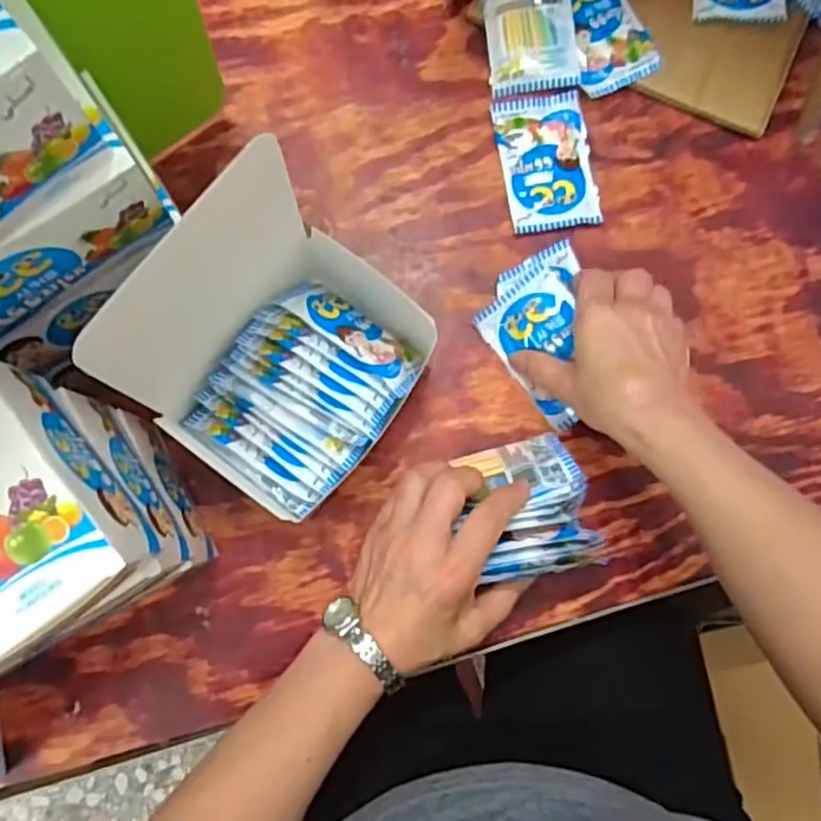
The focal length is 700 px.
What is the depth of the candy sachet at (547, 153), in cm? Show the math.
Edge pixels: (533, 95), (558, 231)
Physical size ≈ 10.3 cm
Size in pixels = √((558 - 533)² + (231 - 95)²) = 138 px
Depth = focal length × physical size / size in pixels = 700 × 10.3 / 138 = 52.2 cm
